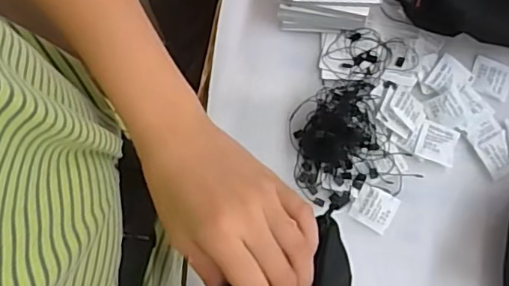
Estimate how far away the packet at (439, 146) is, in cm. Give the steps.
Edge pixels: (415, 137), (455, 151)
Actual span ≈ 4.2 cm
Apparent span = sqrt((455 - 415)^2 + (151 - 137)^2) = 42 px
Focal length ≈ 540 px
Depth = focal length * actual span / apparent span = 540 * 4.2 / 42 = 54.0 cm
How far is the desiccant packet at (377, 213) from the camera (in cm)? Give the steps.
Edge pixels: (354, 197), (393, 219)
Actual span ≈ 4.4 cm
Apparent span = sqrt((393 - 354)^2 + (219 - 197)^2) = 45 px
Depth = focal length * actual span / apparent span = 540 * 4.4 / 45 = 52.8 cm
